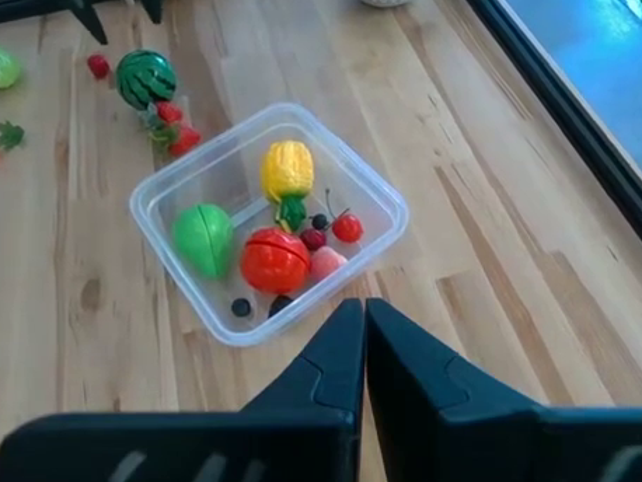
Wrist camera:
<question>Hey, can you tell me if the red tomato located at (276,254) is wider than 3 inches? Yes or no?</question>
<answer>no</answer>
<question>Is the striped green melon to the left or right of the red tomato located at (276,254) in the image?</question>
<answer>left</answer>
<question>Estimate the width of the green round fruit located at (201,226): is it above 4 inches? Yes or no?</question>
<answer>no</answer>
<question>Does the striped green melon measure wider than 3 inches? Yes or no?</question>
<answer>no</answer>
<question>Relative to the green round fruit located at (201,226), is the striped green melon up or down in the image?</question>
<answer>up</answer>
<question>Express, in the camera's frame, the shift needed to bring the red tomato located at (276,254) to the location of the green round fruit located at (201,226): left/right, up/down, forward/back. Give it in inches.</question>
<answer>2.5 inches to the left; 0.9 inches up; 0.9 inches forward</answer>
